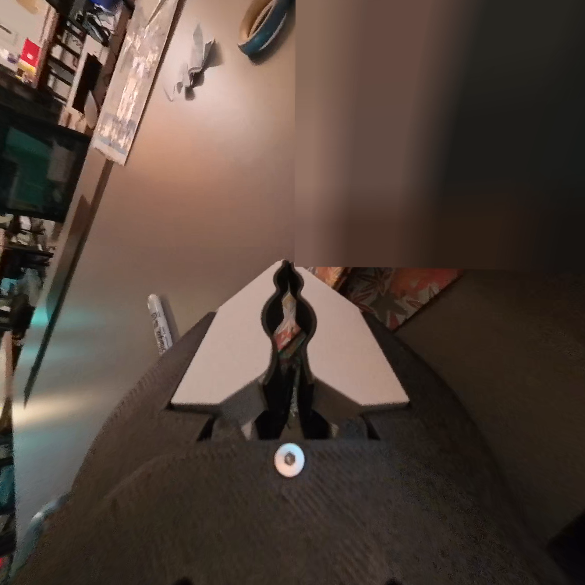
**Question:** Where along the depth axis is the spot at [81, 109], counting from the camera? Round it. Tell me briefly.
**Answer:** Maybe 4 feet.

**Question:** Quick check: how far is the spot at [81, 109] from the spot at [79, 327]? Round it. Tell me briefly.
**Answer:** I get 5 feet.

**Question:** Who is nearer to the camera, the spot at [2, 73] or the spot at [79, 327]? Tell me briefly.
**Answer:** The spot at [79, 327] is nearer.

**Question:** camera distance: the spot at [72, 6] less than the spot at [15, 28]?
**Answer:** yes

